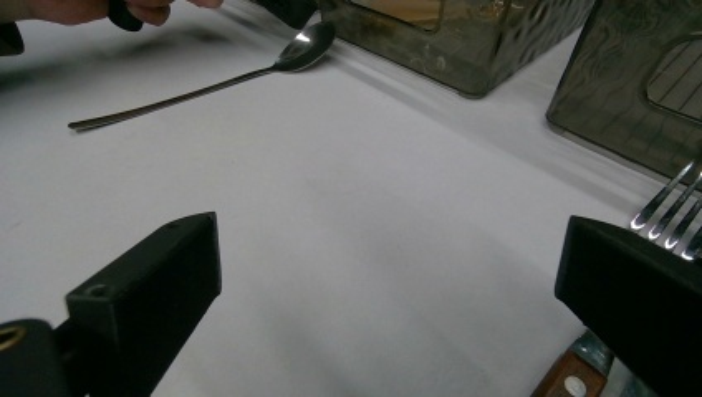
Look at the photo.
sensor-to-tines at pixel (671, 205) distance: 15.8 centimeters
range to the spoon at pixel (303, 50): 24.7 centimeters
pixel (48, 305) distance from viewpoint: 14.6 centimeters
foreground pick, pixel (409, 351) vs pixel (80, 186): Pixel (409, 351)
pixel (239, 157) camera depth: 19.8 centimeters
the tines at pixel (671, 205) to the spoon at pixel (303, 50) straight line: 22.2 centimeters
